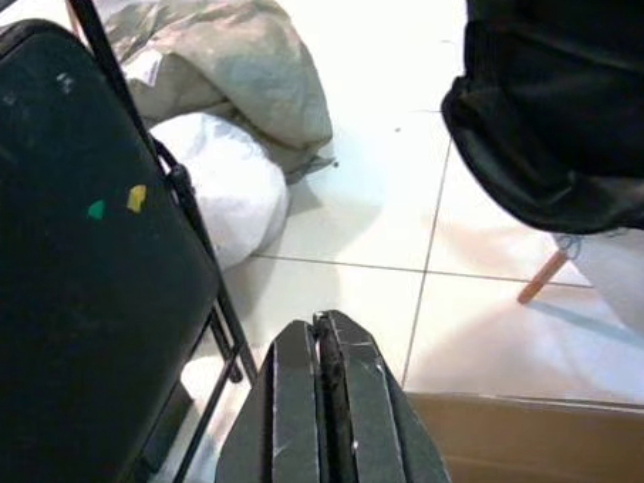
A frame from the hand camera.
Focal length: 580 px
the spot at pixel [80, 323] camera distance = 502 millimeters
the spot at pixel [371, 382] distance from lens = 83 millimeters
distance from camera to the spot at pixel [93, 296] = 518 millimeters
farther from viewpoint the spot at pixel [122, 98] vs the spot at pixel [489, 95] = the spot at pixel [489, 95]
